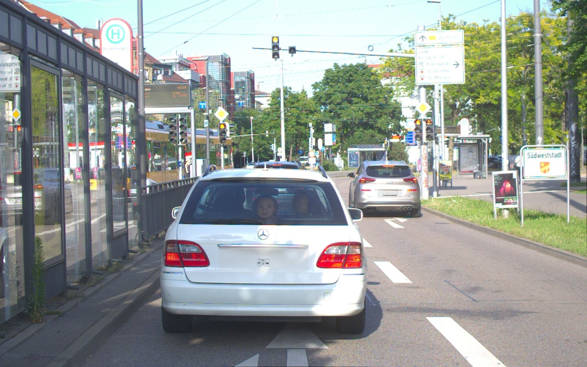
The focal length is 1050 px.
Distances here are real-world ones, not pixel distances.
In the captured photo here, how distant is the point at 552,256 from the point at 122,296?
9208 millimetres

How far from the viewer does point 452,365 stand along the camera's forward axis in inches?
319

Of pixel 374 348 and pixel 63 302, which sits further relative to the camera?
pixel 63 302

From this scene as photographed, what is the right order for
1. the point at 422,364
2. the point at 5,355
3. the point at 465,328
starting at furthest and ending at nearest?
the point at 465,328
the point at 422,364
the point at 5,355

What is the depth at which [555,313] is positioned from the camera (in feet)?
35.3

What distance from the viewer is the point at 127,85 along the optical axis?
553 inches

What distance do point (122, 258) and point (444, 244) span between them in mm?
8634

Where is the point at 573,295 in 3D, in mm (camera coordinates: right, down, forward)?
(3308, 1356, 12308)

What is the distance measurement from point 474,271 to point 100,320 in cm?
707

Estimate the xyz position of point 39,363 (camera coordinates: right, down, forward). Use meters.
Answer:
(-1.76, 1.27, 7.30)

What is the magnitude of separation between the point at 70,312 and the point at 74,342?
1.31 metres

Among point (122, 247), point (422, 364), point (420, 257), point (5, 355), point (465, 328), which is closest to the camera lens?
point (5, 355)

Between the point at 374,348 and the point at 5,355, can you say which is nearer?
the point at 5,355

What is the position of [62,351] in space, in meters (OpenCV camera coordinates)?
(-1.71, 1.28, 7.86)

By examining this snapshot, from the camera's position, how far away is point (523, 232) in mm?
21148

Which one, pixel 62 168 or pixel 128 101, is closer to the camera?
pixel 62 168

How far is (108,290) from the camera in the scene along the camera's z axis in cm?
1144

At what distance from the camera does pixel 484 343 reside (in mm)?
9098

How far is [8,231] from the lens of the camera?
8385 mm

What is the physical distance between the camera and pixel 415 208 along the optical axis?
97.6 feet

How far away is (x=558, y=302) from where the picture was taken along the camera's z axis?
38.4 ft

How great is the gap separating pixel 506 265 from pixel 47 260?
29.5 feet

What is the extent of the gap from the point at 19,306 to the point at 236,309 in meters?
1.93
